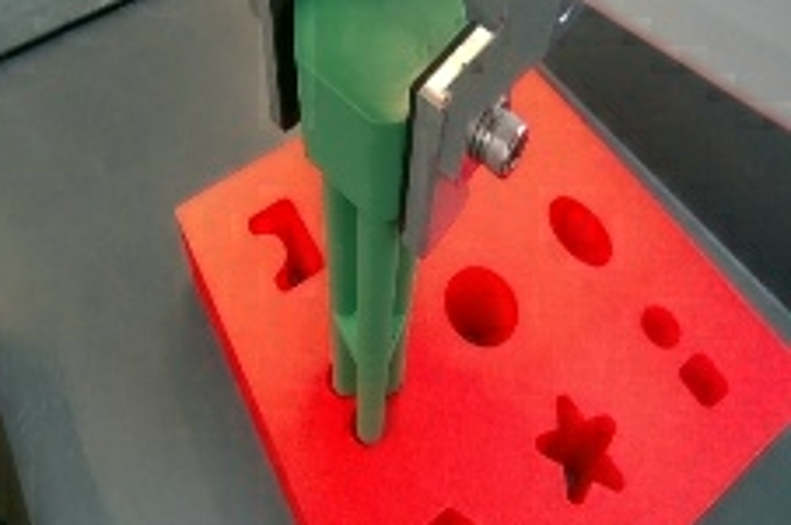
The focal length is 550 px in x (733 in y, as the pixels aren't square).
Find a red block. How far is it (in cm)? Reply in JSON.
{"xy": [582, 383], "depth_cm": 24.9}
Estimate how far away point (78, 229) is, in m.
0.346
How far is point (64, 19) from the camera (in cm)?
42.9
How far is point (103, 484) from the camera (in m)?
0.276
